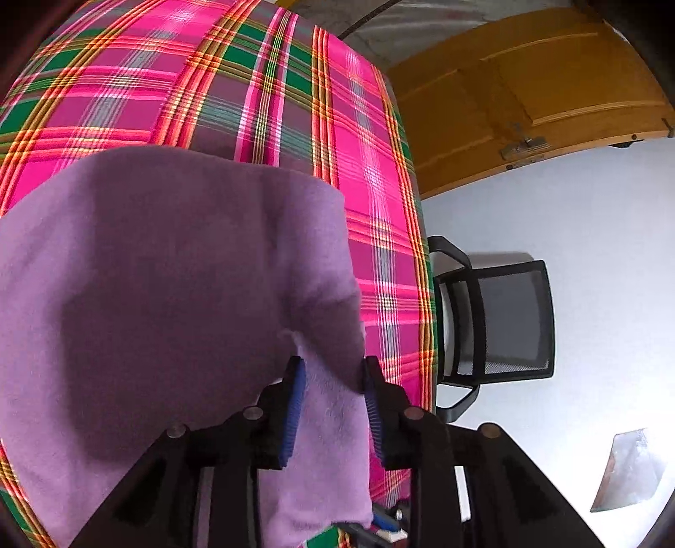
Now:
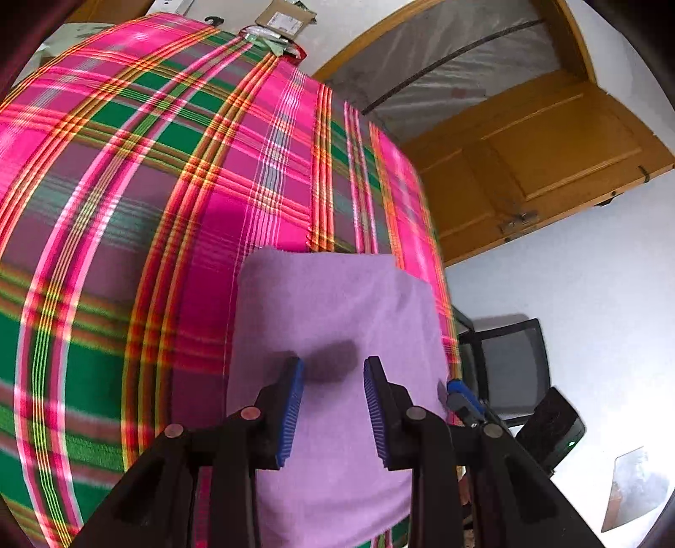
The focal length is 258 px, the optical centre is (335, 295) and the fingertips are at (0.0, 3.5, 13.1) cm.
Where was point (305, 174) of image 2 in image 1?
[161, 89]
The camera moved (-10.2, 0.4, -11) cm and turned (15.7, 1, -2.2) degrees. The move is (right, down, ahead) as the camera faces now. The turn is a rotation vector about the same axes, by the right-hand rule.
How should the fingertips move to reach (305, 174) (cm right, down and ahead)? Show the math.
In image 1: (161, 89)
Lens distortion: too large to triangulate
Depth ≈ 26.9 cm
Right of the camera ≈ -3.3 cm
Down from the camera ≈ -13.8 cm
Offset = (right, down, depth) − fingertips = (-3.3, -13.8, 26.9) − (0.0, 3.5, 13.1) = (-3.3, -17.3, 13.8) cm
If I closed now, would that point be between the fingertips? no
